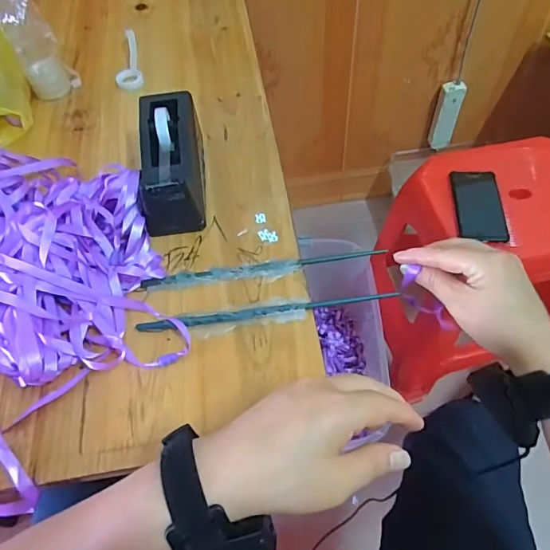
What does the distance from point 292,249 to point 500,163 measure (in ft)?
1.78

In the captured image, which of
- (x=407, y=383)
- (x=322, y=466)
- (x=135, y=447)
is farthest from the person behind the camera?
(x=407, y=383)

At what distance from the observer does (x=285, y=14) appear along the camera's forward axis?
925 millimetres

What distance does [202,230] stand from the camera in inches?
18.32

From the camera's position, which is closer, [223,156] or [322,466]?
[322,466]

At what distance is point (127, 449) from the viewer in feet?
1.15

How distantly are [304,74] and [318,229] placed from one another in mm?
561

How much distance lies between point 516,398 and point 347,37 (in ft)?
2.91

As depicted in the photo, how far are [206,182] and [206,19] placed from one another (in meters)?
0.36

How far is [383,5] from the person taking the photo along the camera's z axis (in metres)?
0.95

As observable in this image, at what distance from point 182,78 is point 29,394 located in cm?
45.0

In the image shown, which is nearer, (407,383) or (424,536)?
(424,536)

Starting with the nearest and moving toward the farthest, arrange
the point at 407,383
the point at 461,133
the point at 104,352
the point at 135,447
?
the point at 135,447, the point at 104,352, the point at 407,383, the point at 461,133

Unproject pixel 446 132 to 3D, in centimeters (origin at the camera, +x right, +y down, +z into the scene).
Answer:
(46.6, -38.6, 121.1)

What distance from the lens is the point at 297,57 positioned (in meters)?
1.00

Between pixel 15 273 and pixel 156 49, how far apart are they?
1.381 feet

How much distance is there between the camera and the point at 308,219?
57.45 inches

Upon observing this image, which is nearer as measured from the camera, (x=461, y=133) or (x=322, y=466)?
(x=322, y=466)

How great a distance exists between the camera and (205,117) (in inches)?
22.49

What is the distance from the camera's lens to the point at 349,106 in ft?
3.74

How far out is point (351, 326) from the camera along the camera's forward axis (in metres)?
1.13

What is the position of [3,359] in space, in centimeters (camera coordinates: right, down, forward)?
(-23.1, 7.2, 38.0)

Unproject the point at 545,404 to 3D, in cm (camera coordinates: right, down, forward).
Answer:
(20.8, 9.9, 34.2)
